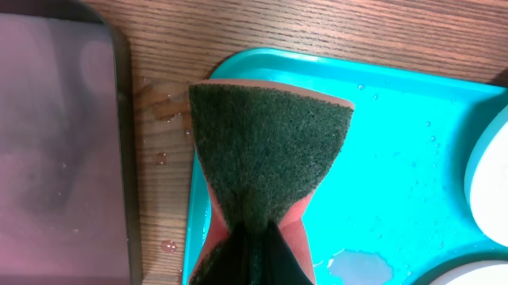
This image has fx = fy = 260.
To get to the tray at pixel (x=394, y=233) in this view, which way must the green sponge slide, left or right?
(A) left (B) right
(B)
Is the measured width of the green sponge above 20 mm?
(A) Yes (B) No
(A)
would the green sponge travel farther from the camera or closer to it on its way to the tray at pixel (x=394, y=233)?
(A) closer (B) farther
(B)
